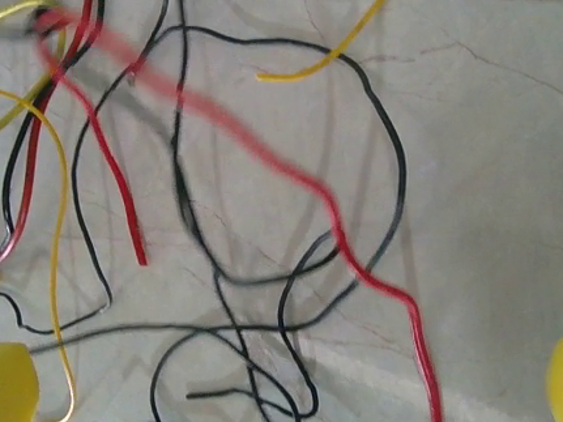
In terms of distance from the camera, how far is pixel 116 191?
0.20 meters

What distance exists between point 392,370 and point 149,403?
0.10 meters

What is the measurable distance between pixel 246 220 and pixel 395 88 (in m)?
0.06

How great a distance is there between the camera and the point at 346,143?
150 mm

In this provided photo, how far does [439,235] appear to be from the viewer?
0.14 m

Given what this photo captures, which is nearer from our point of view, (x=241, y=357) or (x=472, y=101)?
(x=472, y=101)

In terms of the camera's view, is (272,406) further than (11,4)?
No

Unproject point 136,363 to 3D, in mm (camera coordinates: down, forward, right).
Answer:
(58, 201, -56)

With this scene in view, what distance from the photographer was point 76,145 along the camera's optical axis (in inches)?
8.22

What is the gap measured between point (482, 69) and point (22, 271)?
208mm

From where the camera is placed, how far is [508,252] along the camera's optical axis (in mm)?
131

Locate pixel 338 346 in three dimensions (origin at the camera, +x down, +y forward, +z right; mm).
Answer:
(41, 158, 17)

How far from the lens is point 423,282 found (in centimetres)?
14.3

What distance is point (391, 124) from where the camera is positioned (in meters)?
0.14

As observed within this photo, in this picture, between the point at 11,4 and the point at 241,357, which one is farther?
the point at 11,4

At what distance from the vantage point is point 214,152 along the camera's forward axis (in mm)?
174

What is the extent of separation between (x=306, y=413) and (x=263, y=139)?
8.8 centimetres
